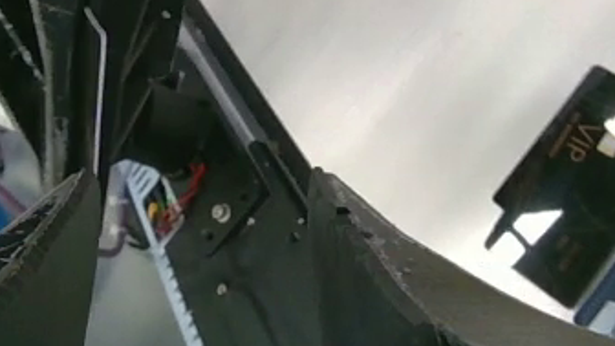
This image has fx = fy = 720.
**Suppose the robot wants the black card at [595, 167] to leave its view as fast as possible. Should it rotate the camera left or right?**
Left.

**To place a caption next to the black card at [595, 167] inside the gap between the black card at [595, 167] and the gripper, should it sit to the right or left of the black card at [595, 167]?**
Left.

